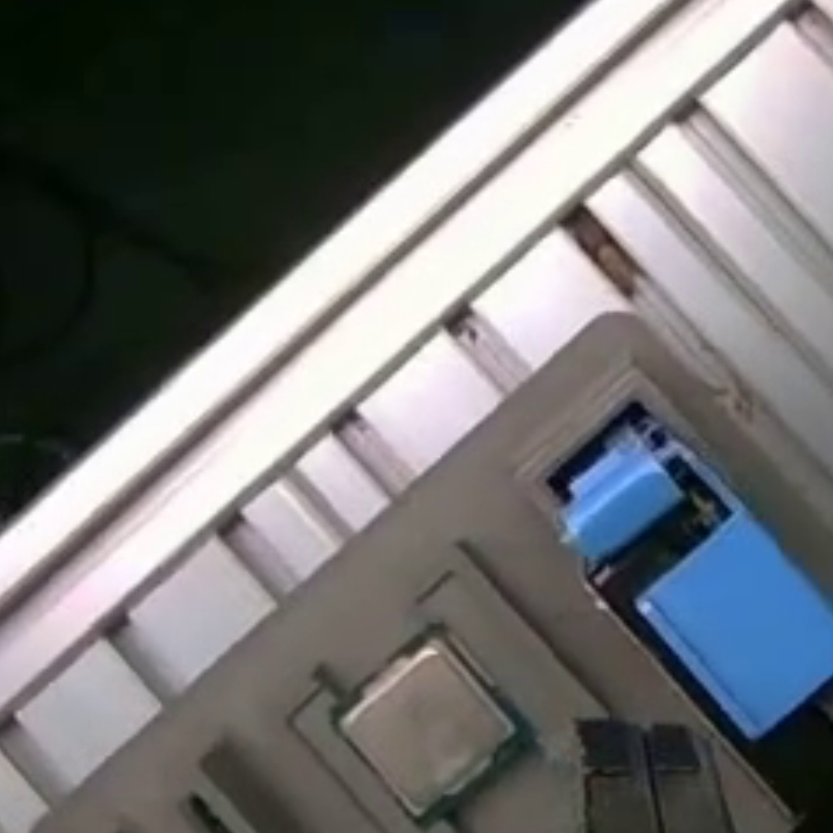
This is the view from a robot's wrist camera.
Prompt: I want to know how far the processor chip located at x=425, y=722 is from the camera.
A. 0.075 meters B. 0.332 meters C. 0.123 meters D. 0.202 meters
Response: B

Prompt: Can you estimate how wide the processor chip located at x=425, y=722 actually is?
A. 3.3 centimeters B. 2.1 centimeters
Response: A

